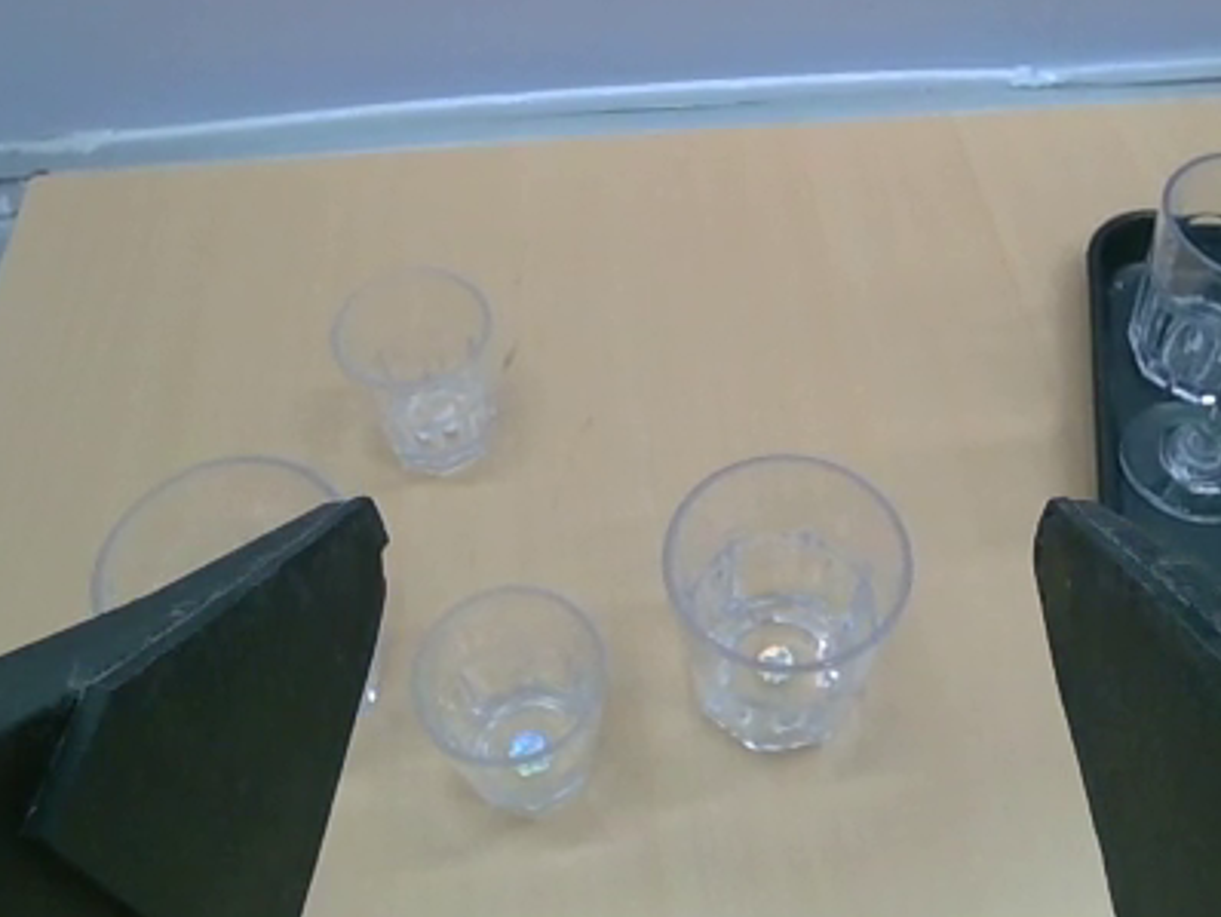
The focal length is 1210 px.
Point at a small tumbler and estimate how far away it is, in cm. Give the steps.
Position in the image: (786, 559)
Opposite edges: (710, 718), (836, 465)
Apparent span = √((836 - 710)² + (718 - 465)²) = 283 px
True span ≈ 10.4 cm
Distance from the camera = focal length × true span / apparent span = 1210 × 10.4 / 283 = 44.5 cm
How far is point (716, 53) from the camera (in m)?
0.694
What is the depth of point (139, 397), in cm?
54.6
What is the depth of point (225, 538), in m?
0.496
